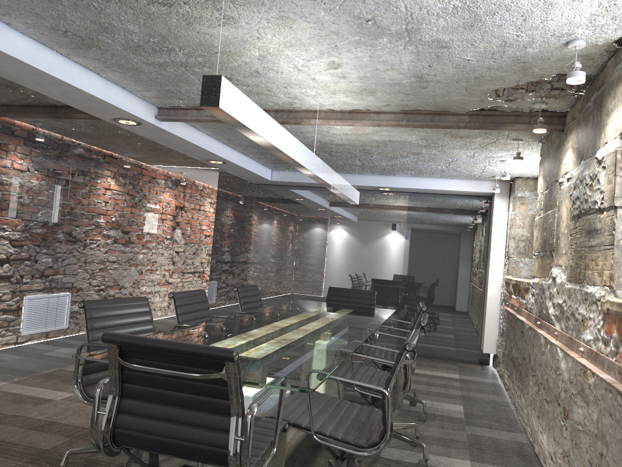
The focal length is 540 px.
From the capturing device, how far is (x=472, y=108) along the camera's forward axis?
3415 mm

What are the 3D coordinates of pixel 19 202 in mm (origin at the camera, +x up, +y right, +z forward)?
(232, -2169, 4003)

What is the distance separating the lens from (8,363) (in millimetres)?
4021

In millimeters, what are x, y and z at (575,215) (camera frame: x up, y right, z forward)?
(94, 1390, 2830)

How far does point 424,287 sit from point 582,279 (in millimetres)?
4035

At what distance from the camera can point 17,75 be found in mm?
3055

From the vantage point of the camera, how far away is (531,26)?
2.20m

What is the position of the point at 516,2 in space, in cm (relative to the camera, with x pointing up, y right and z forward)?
(87, 77, 202)

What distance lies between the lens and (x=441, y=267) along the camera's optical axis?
21.7ft

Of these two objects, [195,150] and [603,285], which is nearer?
[603,285]

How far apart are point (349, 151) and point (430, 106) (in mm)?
1741

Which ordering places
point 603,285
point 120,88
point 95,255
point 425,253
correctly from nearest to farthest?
point 603,285, point 120,88, point 95,255, point 425,253

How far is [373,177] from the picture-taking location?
6484 millimetres

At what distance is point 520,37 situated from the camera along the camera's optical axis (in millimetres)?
2319

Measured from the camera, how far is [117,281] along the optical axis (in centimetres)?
529

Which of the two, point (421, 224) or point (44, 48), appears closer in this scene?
point (44, 48)

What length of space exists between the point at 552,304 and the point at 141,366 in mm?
2532

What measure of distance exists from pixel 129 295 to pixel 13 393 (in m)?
1.84

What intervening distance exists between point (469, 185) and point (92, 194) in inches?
159

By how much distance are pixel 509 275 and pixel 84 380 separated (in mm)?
4560

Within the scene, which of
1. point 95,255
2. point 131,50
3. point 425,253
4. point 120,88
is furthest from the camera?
point 425,253

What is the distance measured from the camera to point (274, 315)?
12.0ft

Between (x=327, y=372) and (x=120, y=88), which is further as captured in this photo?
(x=120, y=88)
